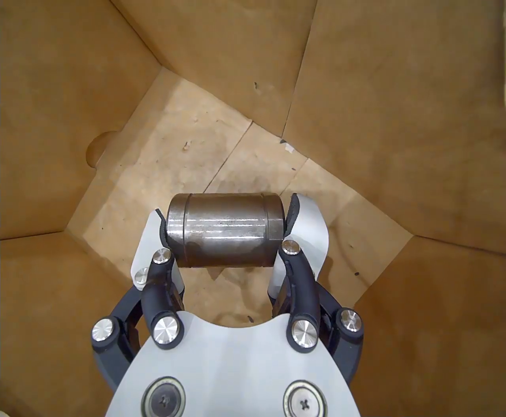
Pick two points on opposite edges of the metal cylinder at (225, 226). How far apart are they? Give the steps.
Actual size ≈ 4.3 cm
Endpoints: (225, 193), (226, 266)
Size in pixels = √((226 − 225)² + (266 − 193)²) = 73 px
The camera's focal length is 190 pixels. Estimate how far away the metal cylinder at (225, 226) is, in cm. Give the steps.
Depth = focal length × actual size / size in pixels = 190 × 4.3 / 73 = 11.2 cm
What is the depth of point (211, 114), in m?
0.186
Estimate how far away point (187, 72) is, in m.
0.171
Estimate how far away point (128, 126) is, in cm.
20.1
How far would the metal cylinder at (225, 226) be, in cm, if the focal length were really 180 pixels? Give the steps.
Depth = focal length × actual size / size in pixels = 180 × 4.3 / 73 = 10.6 cm
